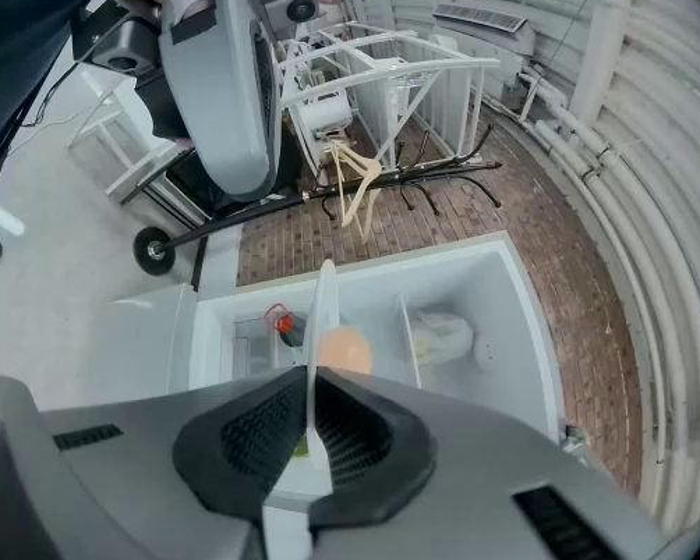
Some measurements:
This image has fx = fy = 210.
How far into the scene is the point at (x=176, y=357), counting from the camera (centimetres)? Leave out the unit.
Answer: 40.8
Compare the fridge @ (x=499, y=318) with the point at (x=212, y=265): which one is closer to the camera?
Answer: fridge @ (x=499, y=318)
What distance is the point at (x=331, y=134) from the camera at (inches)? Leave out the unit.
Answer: 43.7
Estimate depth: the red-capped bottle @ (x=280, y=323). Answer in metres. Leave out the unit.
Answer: 0.533
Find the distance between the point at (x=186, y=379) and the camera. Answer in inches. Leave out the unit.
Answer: 16.5
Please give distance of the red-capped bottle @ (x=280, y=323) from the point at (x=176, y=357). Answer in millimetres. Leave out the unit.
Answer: 287
